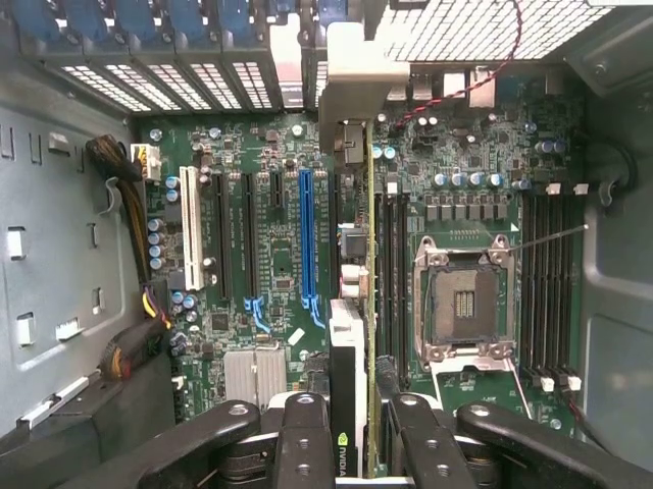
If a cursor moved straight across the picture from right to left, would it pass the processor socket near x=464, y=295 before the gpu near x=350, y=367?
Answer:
yes
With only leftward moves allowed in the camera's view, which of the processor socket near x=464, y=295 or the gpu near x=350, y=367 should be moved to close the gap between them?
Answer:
the processor socket
